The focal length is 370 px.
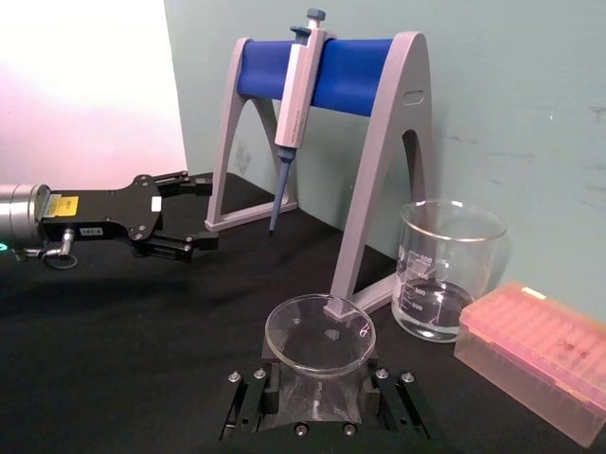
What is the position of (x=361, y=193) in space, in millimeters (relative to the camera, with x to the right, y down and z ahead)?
(56, -31, 344)

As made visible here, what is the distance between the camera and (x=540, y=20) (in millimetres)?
304

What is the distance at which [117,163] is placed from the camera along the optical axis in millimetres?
994

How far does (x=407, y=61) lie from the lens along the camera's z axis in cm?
30.6

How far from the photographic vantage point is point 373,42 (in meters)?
0.339

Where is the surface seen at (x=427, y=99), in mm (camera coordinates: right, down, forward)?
(116, -117, 339)

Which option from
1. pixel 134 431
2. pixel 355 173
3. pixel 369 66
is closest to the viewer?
pixel 134 431

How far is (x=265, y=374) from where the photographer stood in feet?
0.485

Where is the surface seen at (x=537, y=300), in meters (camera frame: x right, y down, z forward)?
(0.217, 0.067, 0.339)

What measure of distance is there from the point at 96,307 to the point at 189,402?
17.9cm

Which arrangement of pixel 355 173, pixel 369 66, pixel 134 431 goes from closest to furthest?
pixel 134 431 < pixel 369 66 < pixel 355 173

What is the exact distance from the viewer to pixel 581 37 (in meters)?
0.286

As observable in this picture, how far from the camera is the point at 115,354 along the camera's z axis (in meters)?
0.344

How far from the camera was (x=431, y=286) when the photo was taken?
0.342 metres

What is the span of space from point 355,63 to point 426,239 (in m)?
0.178

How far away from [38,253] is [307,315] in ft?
1.031

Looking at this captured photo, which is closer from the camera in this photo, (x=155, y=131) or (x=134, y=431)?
(x=134, y=431)

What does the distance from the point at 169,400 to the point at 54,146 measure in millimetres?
850

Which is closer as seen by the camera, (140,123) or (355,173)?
(355,173)

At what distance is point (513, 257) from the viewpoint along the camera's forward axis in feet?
1.232

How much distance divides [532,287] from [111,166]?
0.987m

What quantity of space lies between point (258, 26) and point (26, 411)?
610 mm

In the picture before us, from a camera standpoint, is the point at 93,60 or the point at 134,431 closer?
the point at 134,431
